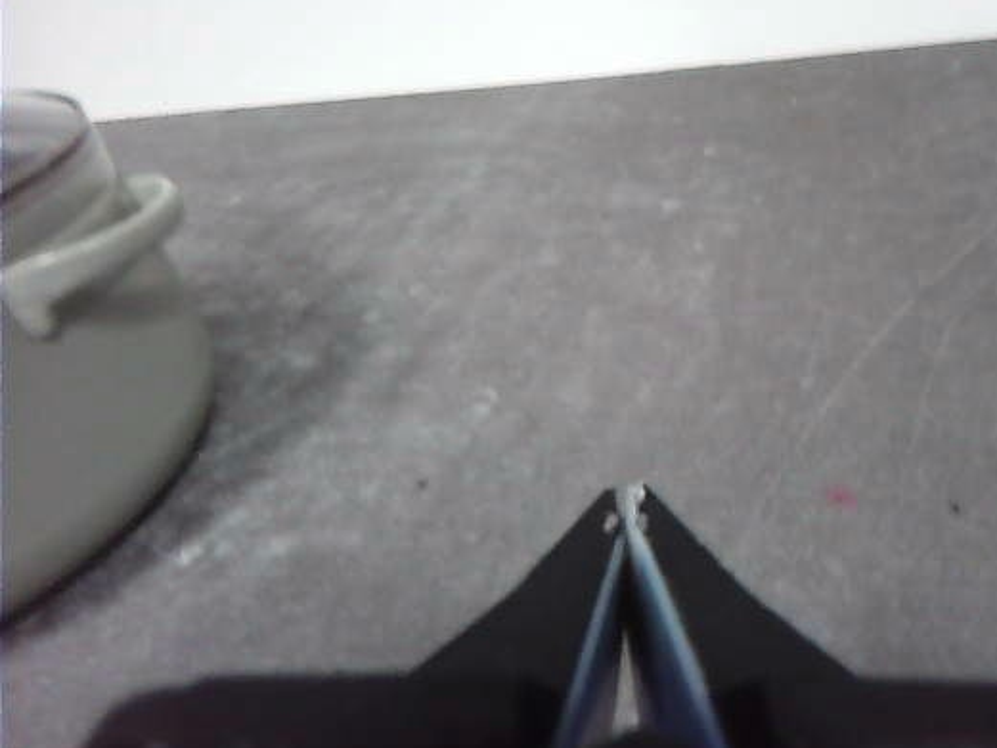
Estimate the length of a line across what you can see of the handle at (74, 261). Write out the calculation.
Actual span ≈ 6.5 cm
Edges: (13, 313), (170, 182)
Apparent span = √((170 − 13)² + (313 − 182)²) = 204 px
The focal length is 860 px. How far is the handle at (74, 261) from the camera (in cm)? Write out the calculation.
Depth = focal length × actual span ÷ apparent span = 860 × 6.5 ÷ 204 = 27.4 cm
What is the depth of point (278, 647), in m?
0.281
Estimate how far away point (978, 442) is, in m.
0.312
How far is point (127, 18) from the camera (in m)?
0.808
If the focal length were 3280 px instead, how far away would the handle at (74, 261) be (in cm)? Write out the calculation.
Depth = focal length × actual span ÷ apparent span = 3280 × 6.5 ÷ 204 = 104.5 cm
